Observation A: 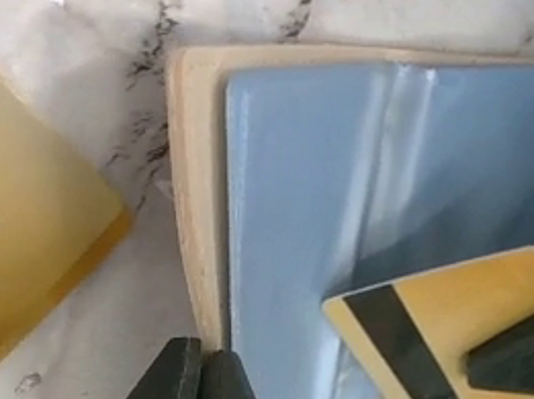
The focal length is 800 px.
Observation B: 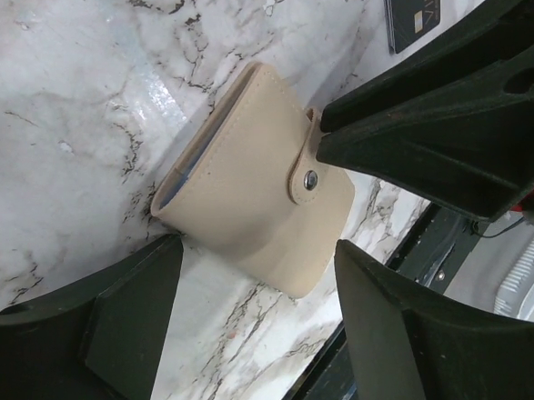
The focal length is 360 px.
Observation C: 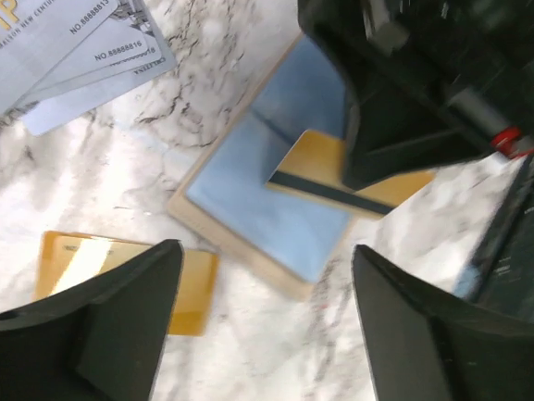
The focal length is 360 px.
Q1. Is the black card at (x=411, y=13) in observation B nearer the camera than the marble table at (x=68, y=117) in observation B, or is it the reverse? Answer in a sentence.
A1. In the depth comparison of the black card at (x=411, y=13) in observation B and the marble table at (x=68, y=117) in observation B, the closer one is the marble table.

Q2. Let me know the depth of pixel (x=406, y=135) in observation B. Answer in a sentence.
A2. In camera coordinates, pixel (x=406, y=135) in observation B has a depth of 5.5 inches.

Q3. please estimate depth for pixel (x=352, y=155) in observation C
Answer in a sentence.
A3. Pixel (x=352, y=155) in observation C has a depth from the camera of 6.9 inches.

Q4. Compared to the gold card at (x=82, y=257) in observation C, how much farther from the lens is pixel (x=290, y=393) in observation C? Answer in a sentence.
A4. Along the depth axis, pixel (x=290, y=393) in observation C lies beyond the gold card at (x=82, y=257) in observation C by 1.7 inches.

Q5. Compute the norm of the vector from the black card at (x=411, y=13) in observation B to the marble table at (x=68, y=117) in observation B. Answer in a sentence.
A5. Between the black card at (x=411, y=13) in observation B and the marble table at (x=68, y=117) in observation B, the distance is 7.8 inches.

